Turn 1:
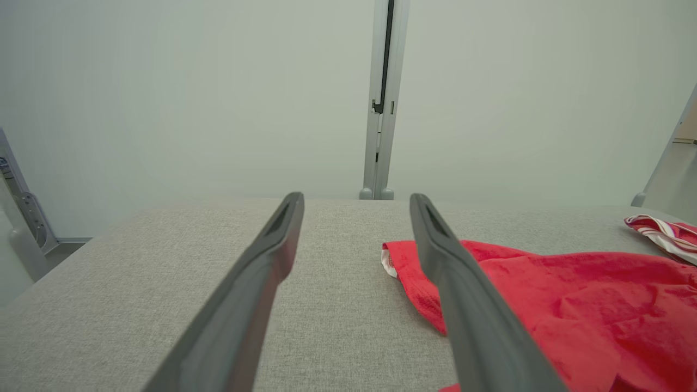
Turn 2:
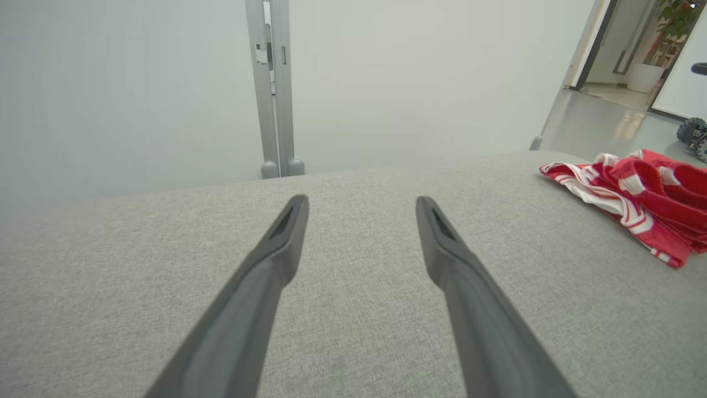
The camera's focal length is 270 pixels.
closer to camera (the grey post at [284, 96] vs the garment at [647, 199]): The garment.
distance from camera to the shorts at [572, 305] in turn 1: 9.7 inches.
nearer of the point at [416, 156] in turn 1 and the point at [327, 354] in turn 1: The point at [327, 354] in turn 1.
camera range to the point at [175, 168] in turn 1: 29.0 inches.
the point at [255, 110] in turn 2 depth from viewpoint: 23.6 inches.
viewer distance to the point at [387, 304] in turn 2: 8.0 inches.
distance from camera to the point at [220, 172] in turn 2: 25.2 inches.
